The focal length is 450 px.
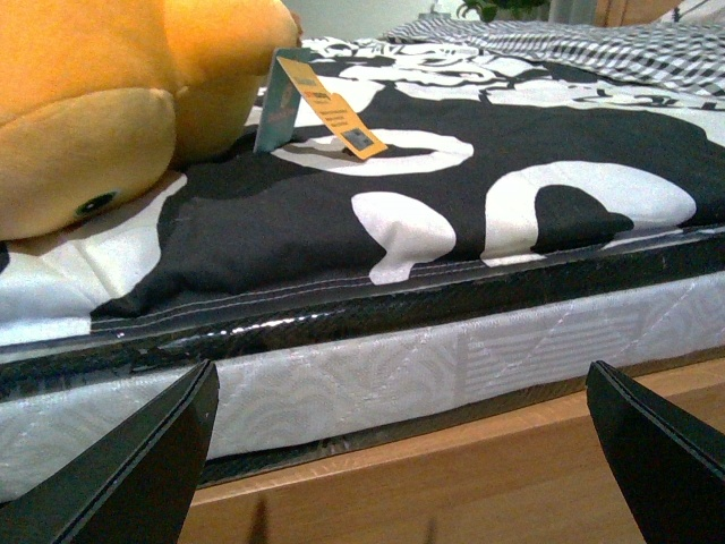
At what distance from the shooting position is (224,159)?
0.266 m

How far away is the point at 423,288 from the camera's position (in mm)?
195

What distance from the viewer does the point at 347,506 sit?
0.218 m

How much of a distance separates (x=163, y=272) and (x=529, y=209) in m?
0.164

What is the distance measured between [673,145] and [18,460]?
36.5cm

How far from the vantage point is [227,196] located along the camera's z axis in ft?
0.689

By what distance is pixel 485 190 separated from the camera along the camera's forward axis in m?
0.221

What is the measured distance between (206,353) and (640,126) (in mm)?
303

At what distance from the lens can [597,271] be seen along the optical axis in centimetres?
21.5

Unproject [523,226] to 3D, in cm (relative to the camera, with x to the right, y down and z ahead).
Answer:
(7.4, -2.3, 20.6)

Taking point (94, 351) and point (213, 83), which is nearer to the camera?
point (94, 351)

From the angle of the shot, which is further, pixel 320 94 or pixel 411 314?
pixel 320 94

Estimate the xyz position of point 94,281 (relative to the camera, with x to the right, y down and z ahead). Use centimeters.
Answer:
(-10.3, 0.2, 17.2)

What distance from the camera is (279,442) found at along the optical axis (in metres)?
0.204

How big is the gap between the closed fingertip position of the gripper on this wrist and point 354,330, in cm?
9.2

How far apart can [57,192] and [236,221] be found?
0.215 feet

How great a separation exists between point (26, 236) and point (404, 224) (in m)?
0.153

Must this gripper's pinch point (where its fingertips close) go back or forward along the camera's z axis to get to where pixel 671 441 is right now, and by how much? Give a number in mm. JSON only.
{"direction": "back", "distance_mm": 24}

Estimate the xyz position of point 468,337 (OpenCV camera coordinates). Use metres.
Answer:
(0.049, 0.028, 0.207)

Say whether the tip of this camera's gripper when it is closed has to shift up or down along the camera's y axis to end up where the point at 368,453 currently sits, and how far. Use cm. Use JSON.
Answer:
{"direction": "down", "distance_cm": 6.4}

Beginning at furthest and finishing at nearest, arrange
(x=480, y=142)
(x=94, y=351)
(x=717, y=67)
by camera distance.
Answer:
(x=717, y=67), (x=480, y=142), (x=94, y=351)

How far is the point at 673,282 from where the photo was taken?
0.229m

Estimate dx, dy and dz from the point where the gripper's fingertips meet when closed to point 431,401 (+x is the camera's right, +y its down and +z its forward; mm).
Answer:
(26, 39, 119)

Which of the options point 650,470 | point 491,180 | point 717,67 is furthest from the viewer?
point 717,67

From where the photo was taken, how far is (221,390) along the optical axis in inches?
7.21

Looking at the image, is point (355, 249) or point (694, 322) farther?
point (694, 322)

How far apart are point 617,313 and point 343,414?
146 millimetres
